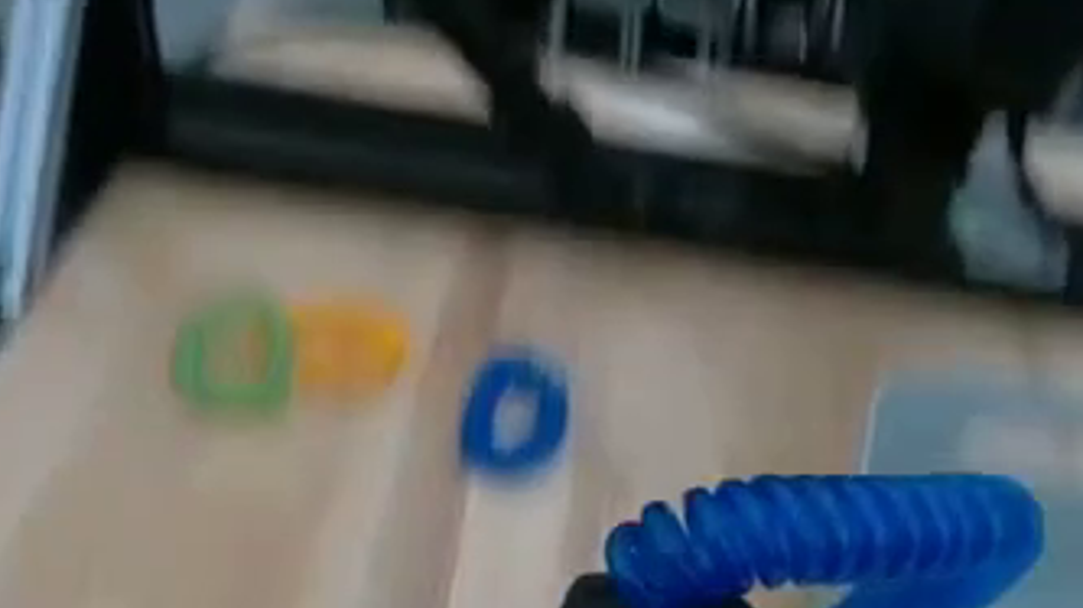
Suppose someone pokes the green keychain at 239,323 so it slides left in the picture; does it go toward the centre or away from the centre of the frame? away from the centre
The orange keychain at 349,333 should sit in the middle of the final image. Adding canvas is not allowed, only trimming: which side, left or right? right
